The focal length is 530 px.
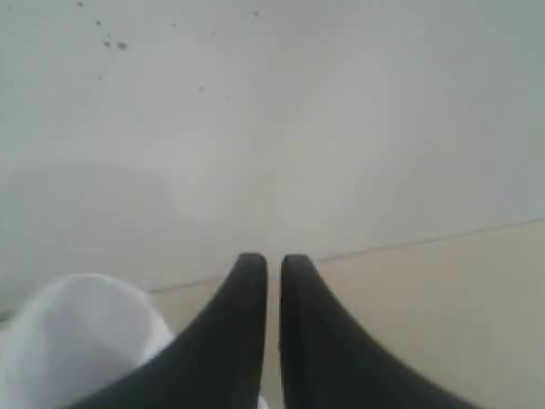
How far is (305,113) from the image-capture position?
1.496 feet

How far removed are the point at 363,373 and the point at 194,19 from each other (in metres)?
0.327

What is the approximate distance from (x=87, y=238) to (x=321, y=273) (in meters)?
0.297

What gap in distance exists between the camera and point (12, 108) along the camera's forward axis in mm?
359

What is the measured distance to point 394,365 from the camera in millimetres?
70

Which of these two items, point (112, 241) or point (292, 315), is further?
point (112, 241)

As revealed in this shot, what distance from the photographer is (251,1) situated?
14.13 inches

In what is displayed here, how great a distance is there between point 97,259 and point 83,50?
0.220 metres

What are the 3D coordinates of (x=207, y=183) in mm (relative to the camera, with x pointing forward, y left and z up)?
(480, 58, 19)

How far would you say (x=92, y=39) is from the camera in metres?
0.342

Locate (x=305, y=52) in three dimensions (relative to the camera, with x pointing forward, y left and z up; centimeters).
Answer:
(40.8, -2.6, 11.7)

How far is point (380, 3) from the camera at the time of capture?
0.400 metres

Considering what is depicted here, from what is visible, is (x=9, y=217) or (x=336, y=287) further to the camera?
(x=336, y=287)

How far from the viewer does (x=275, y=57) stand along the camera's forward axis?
0.401 m

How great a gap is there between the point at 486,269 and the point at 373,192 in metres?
0.258

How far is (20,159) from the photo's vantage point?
1.286 ft

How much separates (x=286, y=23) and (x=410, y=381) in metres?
0.348

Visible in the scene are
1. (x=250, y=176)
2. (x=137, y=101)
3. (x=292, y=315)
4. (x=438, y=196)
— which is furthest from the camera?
(x=438, y=196)

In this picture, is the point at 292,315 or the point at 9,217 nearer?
the point at 292,315

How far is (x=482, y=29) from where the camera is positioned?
1.509 ft

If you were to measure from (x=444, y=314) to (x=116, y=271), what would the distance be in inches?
15.58

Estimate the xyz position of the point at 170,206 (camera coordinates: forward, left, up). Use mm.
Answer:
(486, 92, -2)

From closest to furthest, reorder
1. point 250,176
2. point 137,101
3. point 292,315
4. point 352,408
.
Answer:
1. point 352,408
2. point 292,315
3. point 137,101
4. point 250,176
